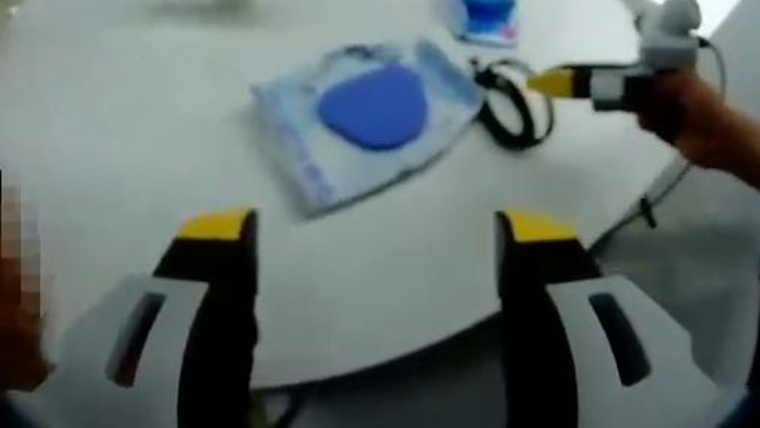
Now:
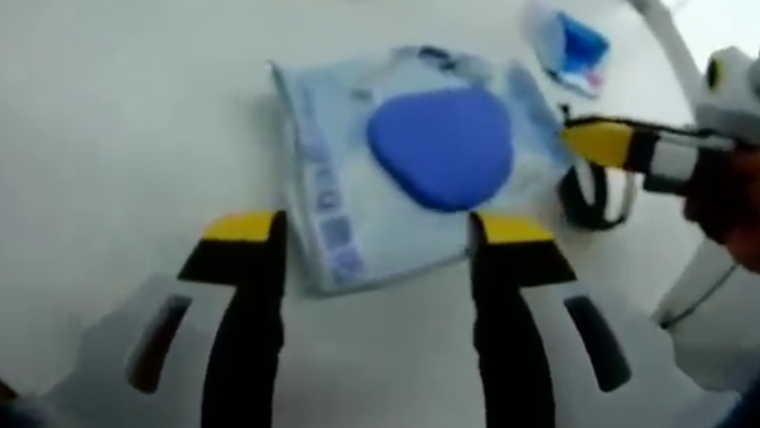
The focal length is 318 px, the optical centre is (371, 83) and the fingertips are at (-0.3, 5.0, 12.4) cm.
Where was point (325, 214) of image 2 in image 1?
[303, 162]
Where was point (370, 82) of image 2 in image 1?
[313, 81]
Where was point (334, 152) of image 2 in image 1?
[299, 127]
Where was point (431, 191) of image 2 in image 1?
[371, 140]
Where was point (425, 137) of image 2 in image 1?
[357, 107]
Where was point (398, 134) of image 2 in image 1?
[340, 109]
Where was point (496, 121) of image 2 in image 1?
[410, 85]
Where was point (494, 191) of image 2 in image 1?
[418, 132]
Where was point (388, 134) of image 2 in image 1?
[332, 110]
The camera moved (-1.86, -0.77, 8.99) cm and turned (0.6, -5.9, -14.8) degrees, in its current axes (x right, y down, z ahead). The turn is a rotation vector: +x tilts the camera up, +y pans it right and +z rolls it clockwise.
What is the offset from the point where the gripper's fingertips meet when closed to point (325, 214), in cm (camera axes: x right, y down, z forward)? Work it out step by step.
In image 1: (303, 162)
Lens distortion: small
Corrected for the turn = (303, 162) rotated by (-0.6, 5.9, 14.8) degrees = (318, 148)
Parallax in y = 148 - 214 = -66 px
Pixels from centre = 148 - 83 = 65 px
Depth = (focal length * move down - pixels from centre * move ahead) / parallax = (318 * (-0.77) - 65 * 8.99) / (-66) = (-244.86 - 584.35) / (-66) = -829.21 / (-66) = 12.6 cm
Right of the camera: about -2.0 cm
Down from the camera: about 5.5 cm
From the fingertips = (right, down, depth) - fingertips = (-2.0, 5.5, 12.6) - (-0.3, 5.0, 12.4) = (-1.7, 0.5, 0.2) cm
Would closing now pinch that exact spot? yes
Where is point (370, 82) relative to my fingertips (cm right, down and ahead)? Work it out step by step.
In image 1: (313, 81)
Lens distortion: small
Corrected for the turn = (313, 81) rotated by (-0.6, 5.9, 14.8) degrees = (348, 74)
Parallax in x = 348 - 370 = -22 px
Pixels from centre = 348 - 371 = -23 px
Depth = (focal length * move right - pixels from centre * move ahead) / parallax = (318 * (-1.86) - (-23) * 8.99) / (-22) = (-591.48 - (-206.77)) / (-22) = -384.71 / (-22) = 17.5 cm
Right of the camera = (x - centre x) * depth / focal length = (370 - 371) * 17.5 / 318 = -0.1 cm
Down from the camera = (y - centre y) * depth / focal length = (82 - 83) * 17.5 / 318 = -0.1 cm
From the fingertips = (right, down, depth) - fingertips = (-0.1, -0.1, 17.5) - (-0.3, 5.0, 12.4) = (0.2, -5.1, 5.1) cm
Would closing now pinch that exact spot? no
